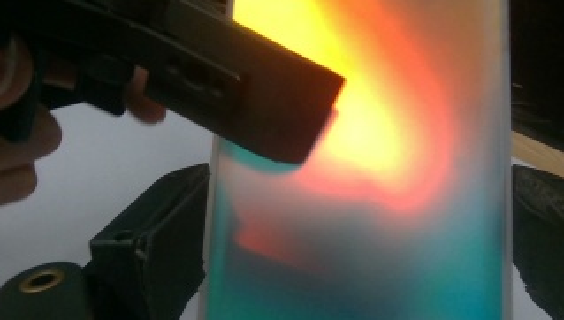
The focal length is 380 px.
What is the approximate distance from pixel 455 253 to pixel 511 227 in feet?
0.046

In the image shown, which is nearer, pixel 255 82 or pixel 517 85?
pixel 255 82

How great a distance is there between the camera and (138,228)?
0.218ft

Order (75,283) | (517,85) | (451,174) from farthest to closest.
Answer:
1. (517,85)
2. (451,174)
3. (75,283)

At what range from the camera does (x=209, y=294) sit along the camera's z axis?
84 millimetres

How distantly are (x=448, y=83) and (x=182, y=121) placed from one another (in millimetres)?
364

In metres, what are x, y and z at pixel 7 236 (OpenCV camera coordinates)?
(-0.194, 0.054, 0.288)

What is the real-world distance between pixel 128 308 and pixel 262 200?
3.2cm

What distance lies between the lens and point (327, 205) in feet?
0.271

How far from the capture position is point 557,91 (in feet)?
4.948

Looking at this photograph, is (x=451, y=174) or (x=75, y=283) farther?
(x=451, y=174)

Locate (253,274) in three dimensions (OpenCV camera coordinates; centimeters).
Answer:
(-0.6, 2.5, 8.3)

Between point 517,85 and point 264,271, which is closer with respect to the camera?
point 264,271

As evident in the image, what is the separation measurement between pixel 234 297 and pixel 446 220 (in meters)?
0.049

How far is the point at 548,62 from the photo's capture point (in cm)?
159.7

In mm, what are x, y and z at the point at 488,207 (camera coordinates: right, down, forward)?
(45, 10, 79)

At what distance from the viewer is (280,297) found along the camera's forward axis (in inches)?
3.22

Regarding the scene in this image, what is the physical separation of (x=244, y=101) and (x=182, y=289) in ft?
0.131

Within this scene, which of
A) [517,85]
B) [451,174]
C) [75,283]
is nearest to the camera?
[75,283]

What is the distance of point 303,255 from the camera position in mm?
82

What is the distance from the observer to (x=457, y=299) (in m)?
0.077

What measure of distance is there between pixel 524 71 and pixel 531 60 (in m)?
0.070

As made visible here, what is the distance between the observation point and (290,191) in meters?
0.082
